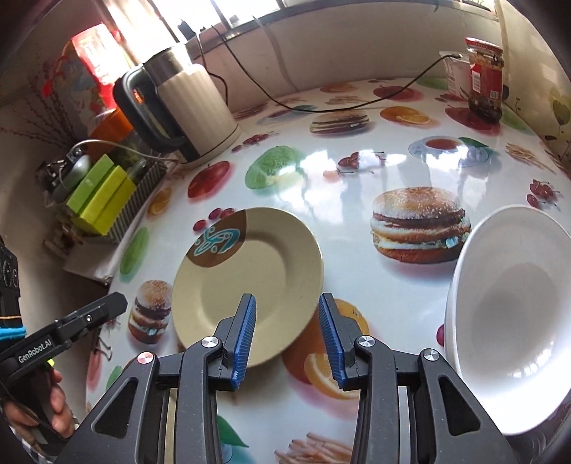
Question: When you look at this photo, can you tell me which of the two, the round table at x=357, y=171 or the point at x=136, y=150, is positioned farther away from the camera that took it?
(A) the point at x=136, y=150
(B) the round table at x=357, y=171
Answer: A

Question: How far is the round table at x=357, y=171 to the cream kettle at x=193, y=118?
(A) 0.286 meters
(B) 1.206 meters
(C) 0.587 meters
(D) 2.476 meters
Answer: A

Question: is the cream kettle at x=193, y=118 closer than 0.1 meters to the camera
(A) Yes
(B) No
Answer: B

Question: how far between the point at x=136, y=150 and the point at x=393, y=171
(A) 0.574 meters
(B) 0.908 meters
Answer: A

